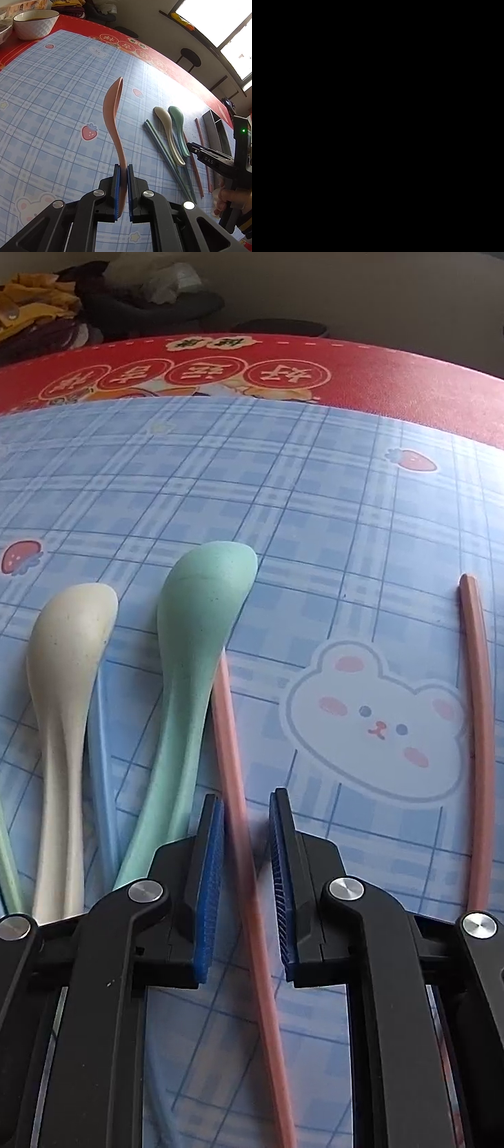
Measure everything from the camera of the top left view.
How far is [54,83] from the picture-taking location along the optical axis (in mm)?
214

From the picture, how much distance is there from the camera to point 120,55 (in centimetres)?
36.7

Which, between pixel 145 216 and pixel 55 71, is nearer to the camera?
pixel 145 216

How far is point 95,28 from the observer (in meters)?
0.42

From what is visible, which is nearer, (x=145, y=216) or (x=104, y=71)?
(x=145, y=216)

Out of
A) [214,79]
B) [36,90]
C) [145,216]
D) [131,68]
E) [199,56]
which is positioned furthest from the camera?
[214,79]

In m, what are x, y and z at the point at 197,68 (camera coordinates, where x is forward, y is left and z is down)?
(1.223, -0.790, -0.643)

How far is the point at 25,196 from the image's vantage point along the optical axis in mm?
111

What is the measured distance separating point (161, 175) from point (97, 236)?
15.0 cm

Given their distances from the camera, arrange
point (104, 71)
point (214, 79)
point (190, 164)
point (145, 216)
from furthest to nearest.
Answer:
point (214, 79) > point (104, 71) > point (190, 164) > point (145, 216)

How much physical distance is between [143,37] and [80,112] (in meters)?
1.22

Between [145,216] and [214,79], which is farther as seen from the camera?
[214,79]

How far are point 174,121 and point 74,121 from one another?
0.761ft

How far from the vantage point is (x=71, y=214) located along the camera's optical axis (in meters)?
0.06

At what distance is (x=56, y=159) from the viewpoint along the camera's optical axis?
156 mm

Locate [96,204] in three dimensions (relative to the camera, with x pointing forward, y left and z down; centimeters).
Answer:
(6.7, 1.7, 4.6)

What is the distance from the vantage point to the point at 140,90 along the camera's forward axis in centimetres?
31.4

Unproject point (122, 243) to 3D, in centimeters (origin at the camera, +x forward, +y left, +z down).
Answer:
(13.2, 0.3, 16.4)

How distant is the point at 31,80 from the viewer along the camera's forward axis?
19.3 centimetres

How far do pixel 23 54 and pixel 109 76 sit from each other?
0.23 m

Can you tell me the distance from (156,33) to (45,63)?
1.17 m

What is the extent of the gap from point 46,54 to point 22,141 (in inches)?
8.86

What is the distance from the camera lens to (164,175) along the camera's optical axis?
222mm
